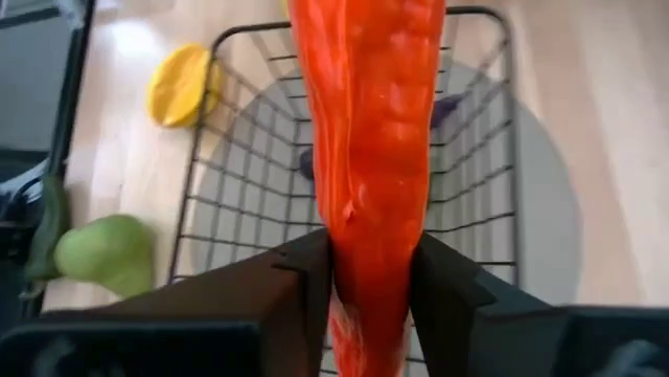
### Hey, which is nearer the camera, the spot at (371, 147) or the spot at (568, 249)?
The spot at (371, 147) is closer to the camera.

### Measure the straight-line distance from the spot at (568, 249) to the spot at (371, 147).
roughly 29.8 centimetres

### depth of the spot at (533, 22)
Its depth is about 34.5 centimetres.

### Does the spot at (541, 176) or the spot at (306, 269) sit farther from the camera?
That's the spot at (541, 176).

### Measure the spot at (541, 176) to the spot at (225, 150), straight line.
I'd say 32.8 centimetres.

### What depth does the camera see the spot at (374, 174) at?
I'd say 8.3 centimetres.

